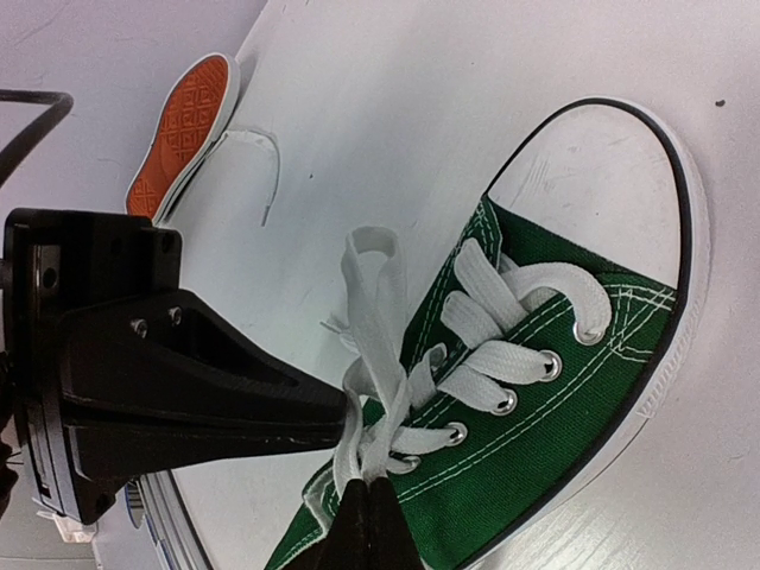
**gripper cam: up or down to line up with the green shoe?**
Up.

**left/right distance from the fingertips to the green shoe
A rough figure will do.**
Right 2 inches.

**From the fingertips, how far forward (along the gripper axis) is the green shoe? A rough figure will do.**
Roughly 1 inch.

